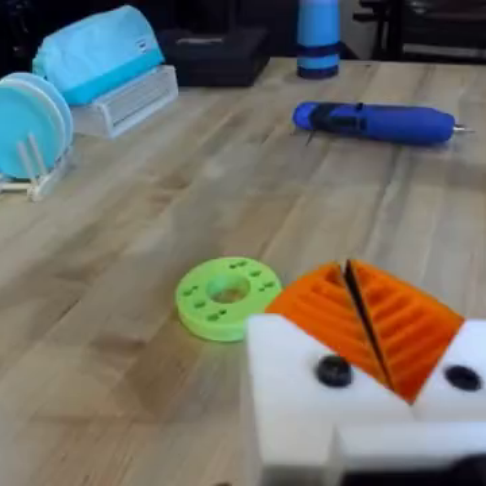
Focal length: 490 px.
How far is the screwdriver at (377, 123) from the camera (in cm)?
62.6
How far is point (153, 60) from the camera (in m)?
0.80
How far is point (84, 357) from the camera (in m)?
0.39
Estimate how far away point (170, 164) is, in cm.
64.9
